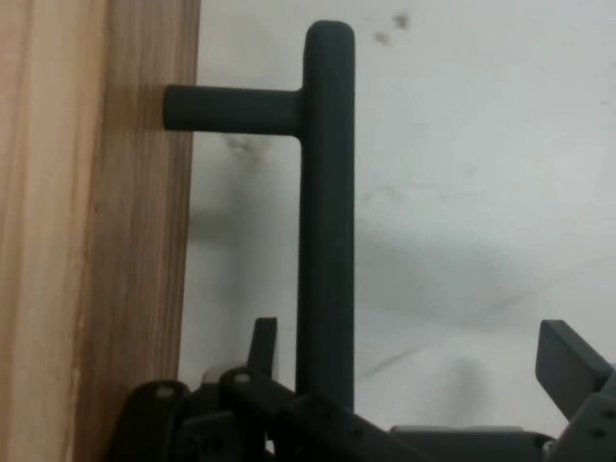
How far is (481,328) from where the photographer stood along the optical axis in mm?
228

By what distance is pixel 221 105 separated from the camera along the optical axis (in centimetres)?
14.7

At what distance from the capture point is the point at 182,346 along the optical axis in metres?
0.221

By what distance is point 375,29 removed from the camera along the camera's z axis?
0.833 feet

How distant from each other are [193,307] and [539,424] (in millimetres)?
138

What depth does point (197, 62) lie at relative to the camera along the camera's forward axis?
0.811ft

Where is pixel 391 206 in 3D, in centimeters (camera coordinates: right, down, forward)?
(3.4, -1.0, 23.7)

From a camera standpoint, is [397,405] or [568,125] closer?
[397,405]

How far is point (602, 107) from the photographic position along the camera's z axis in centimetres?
25.0

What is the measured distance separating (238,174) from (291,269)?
0.045m

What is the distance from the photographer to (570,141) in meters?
0.246

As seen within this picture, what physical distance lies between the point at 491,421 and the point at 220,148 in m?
0.150

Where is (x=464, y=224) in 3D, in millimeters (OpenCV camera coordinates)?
(63, -2, 237)

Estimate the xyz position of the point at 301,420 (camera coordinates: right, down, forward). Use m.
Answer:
(-0.001, 0.035, 0.107)

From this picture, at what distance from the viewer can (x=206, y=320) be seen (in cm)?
22.5

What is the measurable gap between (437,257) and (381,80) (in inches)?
3.12

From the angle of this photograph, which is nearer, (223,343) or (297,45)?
(223,343)

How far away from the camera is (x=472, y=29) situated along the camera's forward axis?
0.838ft

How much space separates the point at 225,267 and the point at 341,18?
12.0 cm
